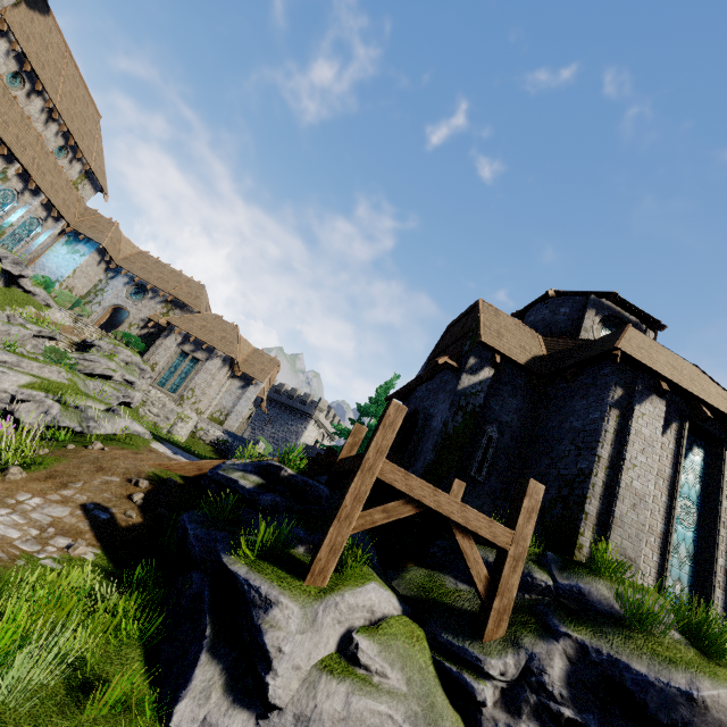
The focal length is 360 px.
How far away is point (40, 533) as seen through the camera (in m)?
6.72

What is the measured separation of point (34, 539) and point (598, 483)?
12.0 meters

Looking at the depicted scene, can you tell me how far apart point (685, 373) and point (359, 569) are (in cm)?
1209

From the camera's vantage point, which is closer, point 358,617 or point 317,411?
point 358,617

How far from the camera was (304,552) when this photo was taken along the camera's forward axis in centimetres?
644

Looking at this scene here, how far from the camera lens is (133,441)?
12.6 metres

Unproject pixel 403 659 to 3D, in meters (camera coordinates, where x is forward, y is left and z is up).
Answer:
(5.39, -0.60, -4.39)

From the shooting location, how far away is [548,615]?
20.1 feet

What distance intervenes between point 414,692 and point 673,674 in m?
3.63

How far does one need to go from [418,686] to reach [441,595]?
179cm

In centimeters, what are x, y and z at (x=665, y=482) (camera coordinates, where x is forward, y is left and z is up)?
(954, -791, -312)

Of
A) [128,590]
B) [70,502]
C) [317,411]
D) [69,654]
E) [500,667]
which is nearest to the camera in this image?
[69,654]

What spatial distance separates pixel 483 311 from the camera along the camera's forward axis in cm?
1458

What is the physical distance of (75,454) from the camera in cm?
982

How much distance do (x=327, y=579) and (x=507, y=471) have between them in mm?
8175

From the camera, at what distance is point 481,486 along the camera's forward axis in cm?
1146

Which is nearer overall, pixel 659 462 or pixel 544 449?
pixel 659 462

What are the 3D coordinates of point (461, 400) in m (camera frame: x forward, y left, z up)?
(11.96, -3.23, -1.21)

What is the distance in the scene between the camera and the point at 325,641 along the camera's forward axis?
5105mm

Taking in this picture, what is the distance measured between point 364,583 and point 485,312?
37.8 feet

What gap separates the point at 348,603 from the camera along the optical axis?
556cm

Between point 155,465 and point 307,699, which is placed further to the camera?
point 155,465

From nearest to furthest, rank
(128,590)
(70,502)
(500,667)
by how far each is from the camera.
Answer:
(500,667) → (128,590) → (70,502)
